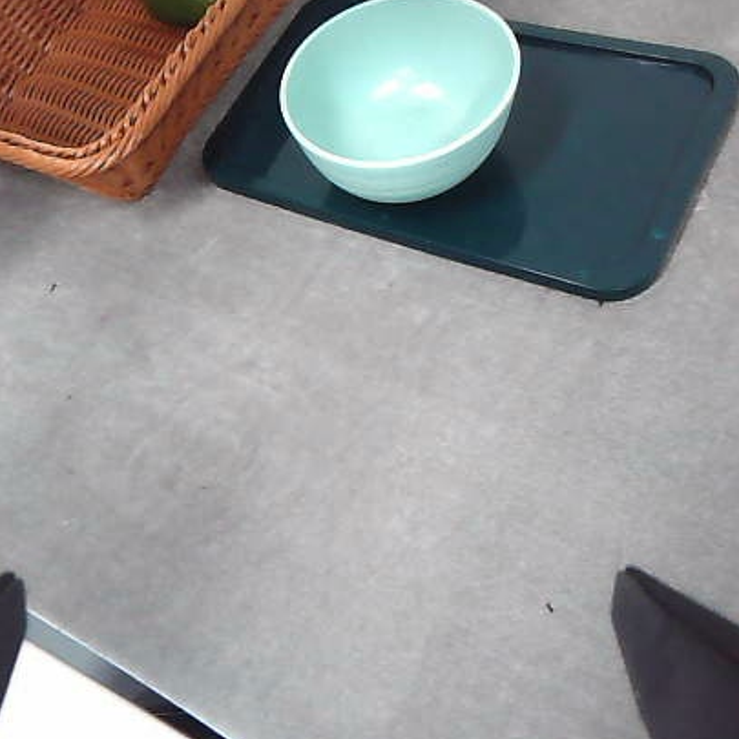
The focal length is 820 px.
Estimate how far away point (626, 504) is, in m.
0.35
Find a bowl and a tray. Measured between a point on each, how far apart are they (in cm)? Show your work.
Bowl: at (400, 90), depth ~ 46.4 cm
Tray: at (573, 208), depth ~ 41.9 cm
Gap across the image ~ 11.4 cm
Depth gap = 46.4 - 41.9 = 4.5 cm
Distance = sqrt(gap across the image**2 + depth gap**2) = sqrt(11.4**2 + 4.5**2) = 12.3 cm
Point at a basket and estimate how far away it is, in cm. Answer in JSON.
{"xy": [46, 68], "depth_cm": 55.4}
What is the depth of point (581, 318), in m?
0.39
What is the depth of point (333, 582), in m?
0.36
